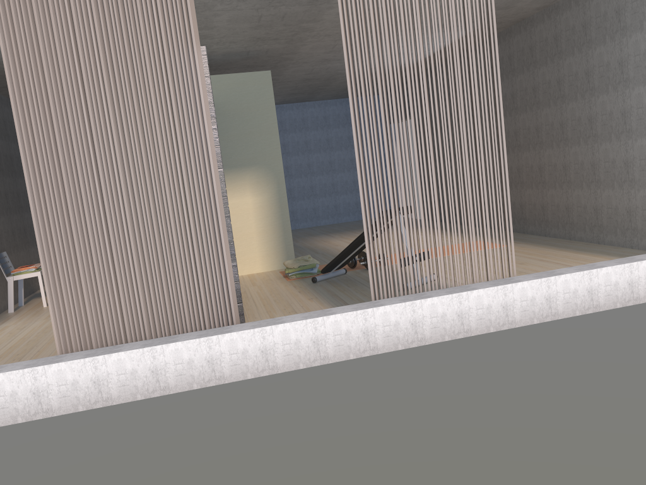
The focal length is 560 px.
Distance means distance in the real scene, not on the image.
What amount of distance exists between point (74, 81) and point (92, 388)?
1.82m

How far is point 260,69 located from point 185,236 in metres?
5.26

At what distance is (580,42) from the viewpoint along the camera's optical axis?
612cm

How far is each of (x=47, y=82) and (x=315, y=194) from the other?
9467 millimetres

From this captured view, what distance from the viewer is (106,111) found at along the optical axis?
3370mm

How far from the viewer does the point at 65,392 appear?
3.28 meters

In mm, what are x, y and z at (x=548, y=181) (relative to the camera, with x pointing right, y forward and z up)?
(2841, 7047, 767)

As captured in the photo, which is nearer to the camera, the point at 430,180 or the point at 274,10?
the point at 430,180

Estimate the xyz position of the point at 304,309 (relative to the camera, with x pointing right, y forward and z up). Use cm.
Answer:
(-16, 492, -59)

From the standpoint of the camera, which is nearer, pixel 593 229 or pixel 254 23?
pixel 254 23

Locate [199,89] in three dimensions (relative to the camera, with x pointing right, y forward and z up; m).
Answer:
(-0.78, 3.52, 0.96)

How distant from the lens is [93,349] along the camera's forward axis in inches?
136

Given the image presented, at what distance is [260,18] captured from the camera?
561 cm

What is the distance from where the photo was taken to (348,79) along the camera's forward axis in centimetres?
366

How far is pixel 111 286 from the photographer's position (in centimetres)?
349

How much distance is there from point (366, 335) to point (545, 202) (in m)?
4.51

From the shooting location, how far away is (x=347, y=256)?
19.4 feet

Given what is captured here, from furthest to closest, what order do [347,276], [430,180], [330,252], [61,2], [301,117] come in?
1. [301,117]
2. [330,252]
3. [347,276]
4. [430,180]
5. [61,2]

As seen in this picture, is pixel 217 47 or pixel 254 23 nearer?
pixel 254 23

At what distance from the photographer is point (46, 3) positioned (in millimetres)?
3253

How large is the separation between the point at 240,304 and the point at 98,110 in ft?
5.45

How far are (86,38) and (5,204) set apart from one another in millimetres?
4820

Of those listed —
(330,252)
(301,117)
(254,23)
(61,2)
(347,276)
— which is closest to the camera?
(61,2)
